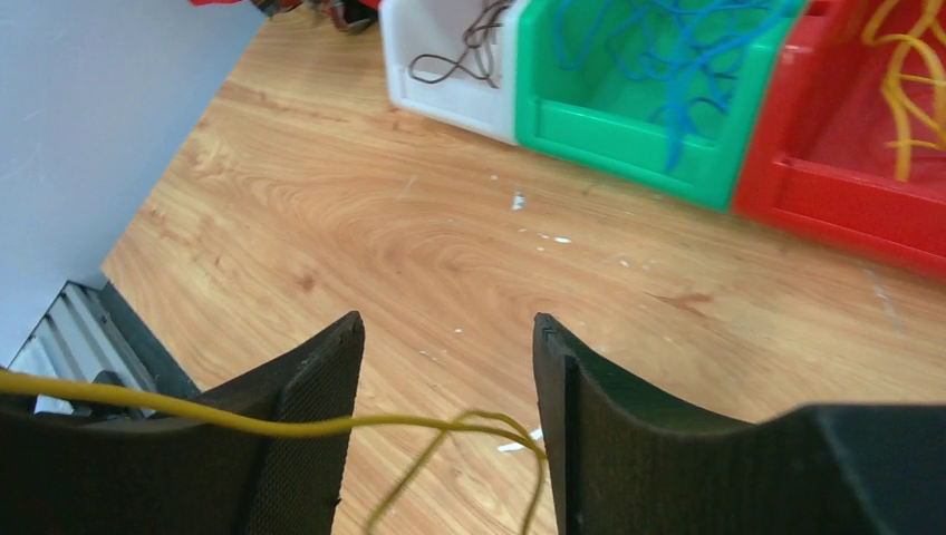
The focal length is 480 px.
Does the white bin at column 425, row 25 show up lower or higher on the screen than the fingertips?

Higher

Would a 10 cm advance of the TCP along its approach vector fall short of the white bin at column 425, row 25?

Yep

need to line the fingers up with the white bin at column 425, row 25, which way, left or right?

left

